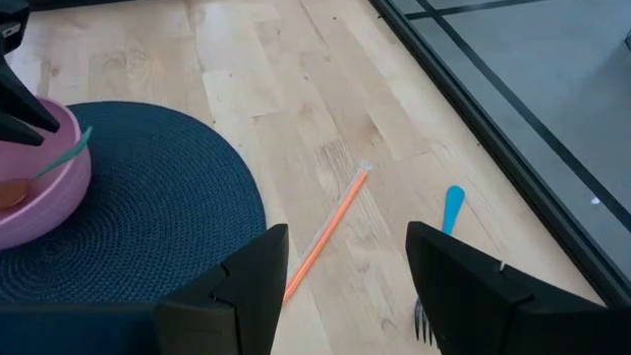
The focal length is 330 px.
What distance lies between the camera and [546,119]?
1.70m

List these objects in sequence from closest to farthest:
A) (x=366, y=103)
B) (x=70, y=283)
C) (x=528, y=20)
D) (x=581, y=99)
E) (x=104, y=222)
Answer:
(x=70, y=283) → (x=104, y=222) → (x=366, y=103) → (x=581, y=99) → (x=528, y=20)

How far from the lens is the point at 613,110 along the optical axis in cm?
175.7

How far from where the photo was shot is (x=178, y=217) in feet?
1.07

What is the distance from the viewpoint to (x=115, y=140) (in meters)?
0.37

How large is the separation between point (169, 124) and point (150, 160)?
53 mm

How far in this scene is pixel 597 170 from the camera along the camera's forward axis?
4.988 feet

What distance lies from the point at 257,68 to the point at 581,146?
1800 millimetres

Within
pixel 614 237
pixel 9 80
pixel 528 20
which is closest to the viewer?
pixel 9 80

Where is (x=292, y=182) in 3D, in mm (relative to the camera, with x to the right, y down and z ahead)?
(-25, 6, 356)

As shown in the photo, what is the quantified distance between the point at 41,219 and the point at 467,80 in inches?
78.93

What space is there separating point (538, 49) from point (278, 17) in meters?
2.18

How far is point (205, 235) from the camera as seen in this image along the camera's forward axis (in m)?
0.32

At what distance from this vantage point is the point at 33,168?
1.082ft

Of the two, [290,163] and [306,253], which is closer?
[306,253]

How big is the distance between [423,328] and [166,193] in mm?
279

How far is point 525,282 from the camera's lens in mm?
64

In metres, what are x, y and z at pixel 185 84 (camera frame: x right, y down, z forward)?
(-0.172, -0.122, 0.432)

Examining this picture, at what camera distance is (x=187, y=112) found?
15.95 inches

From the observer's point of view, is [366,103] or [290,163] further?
[366,103]

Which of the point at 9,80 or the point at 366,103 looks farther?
the point at 366,103

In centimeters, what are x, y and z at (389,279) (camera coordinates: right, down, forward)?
(6.8, 9.4, 30.3)

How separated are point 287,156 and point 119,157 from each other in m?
0.19
